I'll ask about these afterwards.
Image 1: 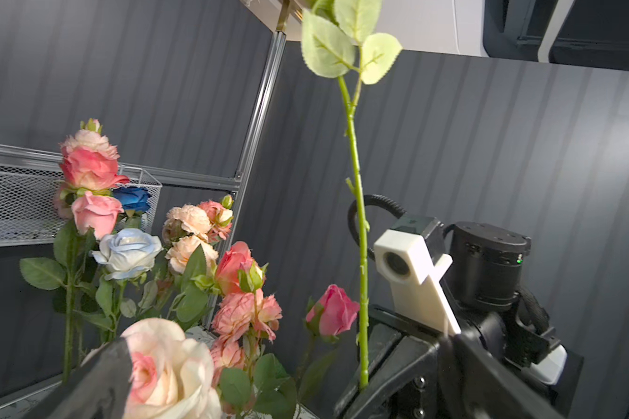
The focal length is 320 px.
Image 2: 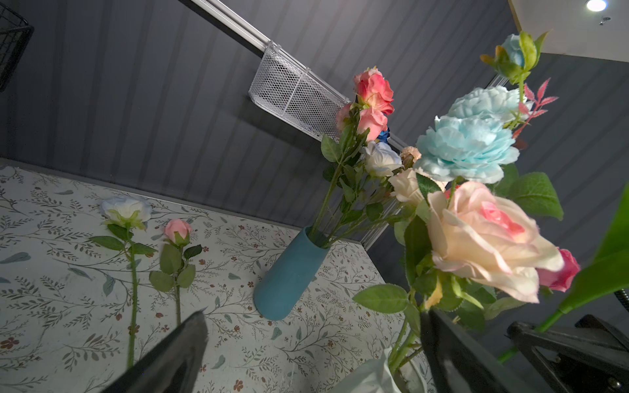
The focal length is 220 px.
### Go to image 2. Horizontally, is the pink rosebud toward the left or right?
Right.

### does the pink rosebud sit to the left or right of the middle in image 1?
Left.

